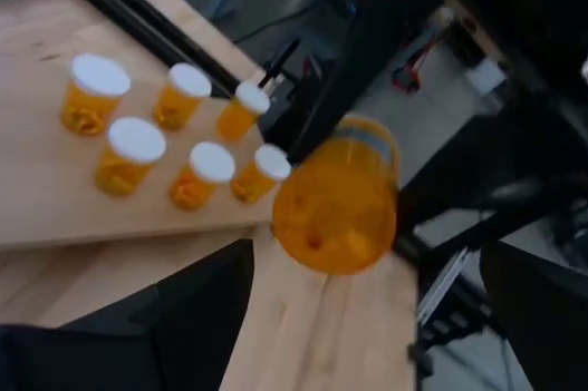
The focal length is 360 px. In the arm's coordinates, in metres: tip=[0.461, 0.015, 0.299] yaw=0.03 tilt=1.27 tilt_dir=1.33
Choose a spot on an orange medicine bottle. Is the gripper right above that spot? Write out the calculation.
Orange medicine bottle: pixel (335, 199)
Going straight down, the gripper lands at: (341, 277)
Error right in the image ≈ -0.017 m
Error up in the image ≈ 0.014 m
Image right, in the arm's axes = (cos(yaw), sin(yaw)) = (cos(0.03), sin(0.03)) = (1.000, 0.030)
Image up, in the arm's axes = (-sin(yaw), cos(yaw)) = (-0.030, 1.000)
Move = error right · image right + error up · image up = -0.017 · (1.000, 0.030) + 0.014 · (-0.030, 1.000) = (-0.017, 0.013) m
New position = tip + move = (0.461, 0.015) + (-0.017, 0.013) = (0.444, 0.028) m
Distance to move = √((-0.017)² + 0.013²) = 0.021 m
Lined up (within 0.02 m)? 0.021 ≥ 0.02, so no
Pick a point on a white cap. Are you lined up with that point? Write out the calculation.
White cap: pixel (103, 79)
Going straight down, the gripper lands at: (341, 277)
Error right in the image ≈ -0.133 m
Error up in the image ≈ 0.233 m
Image right, in the arm's axes = (cos(yaw), sin(yaw)) = (cos(0.03), sin(0.03)) = (1.000, 0.030)
Image up, in the arm's axes = (-sin(yaw), cos(yaw)) = (-0.030, 1.000)
Move = error right · image right + error up · image up = -0.133 · (1.000, 0.030) + 0.233 · (-0.030, 1.000) = (-0.140, 0.229) m
New position = tip + move = (0.461, 0.015) + (-0.140, 0.229) = (0.321, 0.244) m
Distance to move = √((-0.140)² + 0.229²) = 0.268 m
Lined up (within 0.02 m)? 0.268 ≥ 0.02, so no
